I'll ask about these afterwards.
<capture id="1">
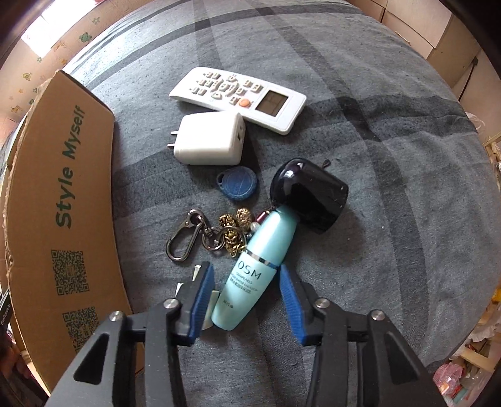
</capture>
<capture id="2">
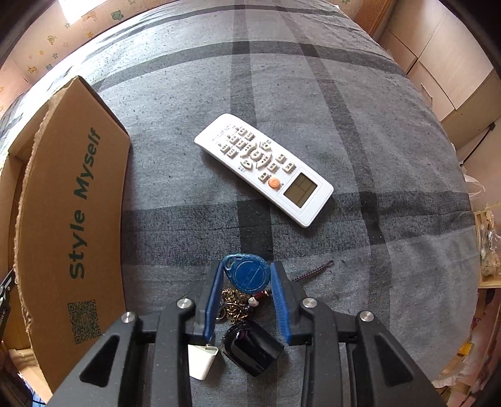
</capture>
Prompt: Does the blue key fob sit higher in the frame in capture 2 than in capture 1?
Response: no

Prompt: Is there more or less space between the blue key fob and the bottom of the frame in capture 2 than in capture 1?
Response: less

